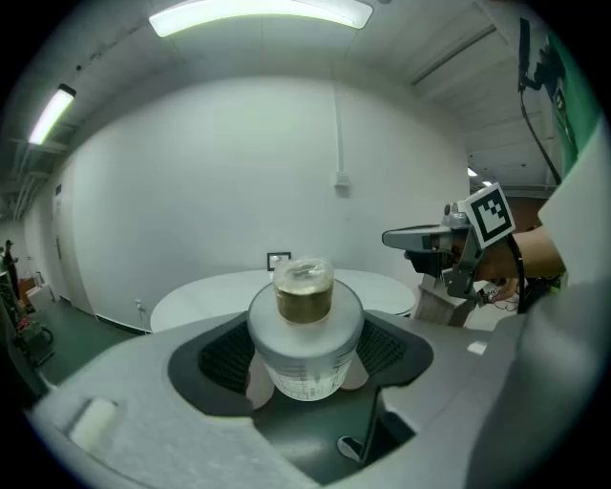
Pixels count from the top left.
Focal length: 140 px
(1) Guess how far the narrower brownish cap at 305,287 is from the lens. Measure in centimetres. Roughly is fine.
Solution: 6 centimetres
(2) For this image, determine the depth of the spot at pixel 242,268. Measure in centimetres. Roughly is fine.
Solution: 89 centimetres
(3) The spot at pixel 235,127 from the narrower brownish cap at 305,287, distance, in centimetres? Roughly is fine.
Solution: 114 centimetres
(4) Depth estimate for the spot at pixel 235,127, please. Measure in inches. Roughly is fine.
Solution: 29 inches
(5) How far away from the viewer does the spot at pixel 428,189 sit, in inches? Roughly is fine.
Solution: 42 inches
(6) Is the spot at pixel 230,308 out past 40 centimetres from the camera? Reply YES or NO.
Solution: YES
